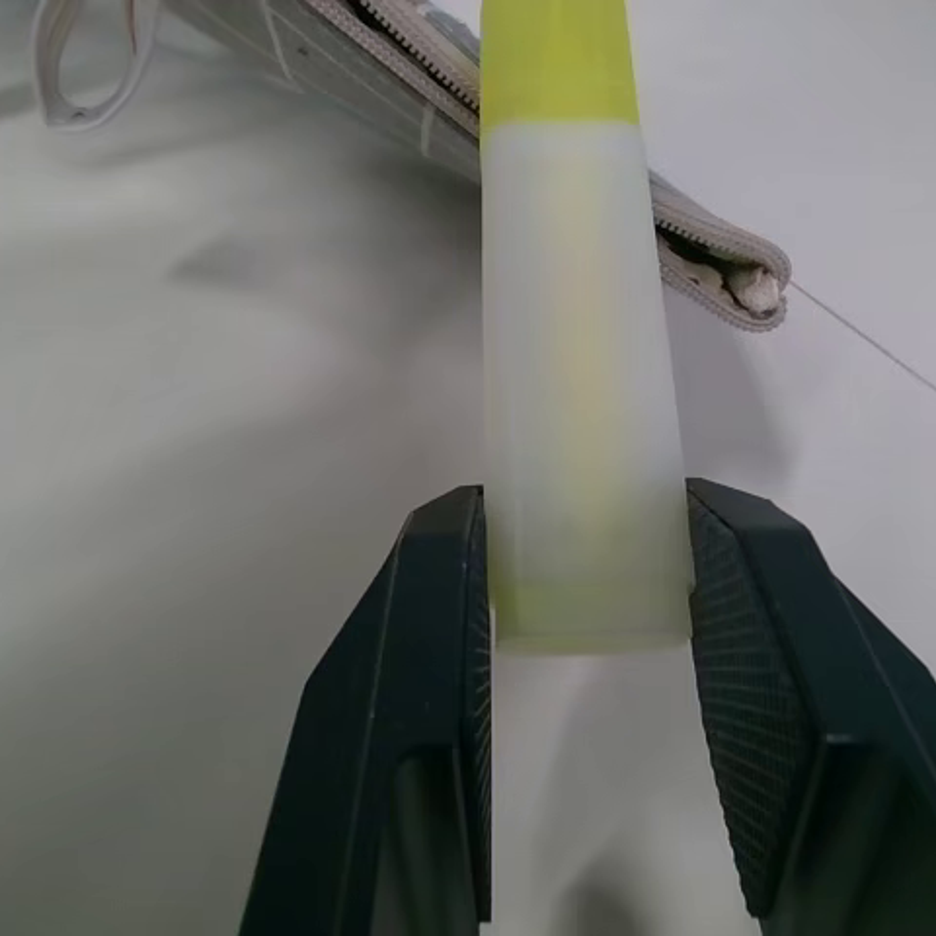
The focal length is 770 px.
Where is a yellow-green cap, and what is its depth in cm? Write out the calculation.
Location: (556, 57)
Endpoints: (482, 66), (630, 66)
Span in pixels = 630 - 482 = 148 px
Actual span: about 2.2 cm
Depth = focal length * actual span / span in pixels = 770 * 2.2 / 148 = 11.4 cm
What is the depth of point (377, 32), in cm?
13.8
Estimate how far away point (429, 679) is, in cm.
6.3
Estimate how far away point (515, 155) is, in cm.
10.2
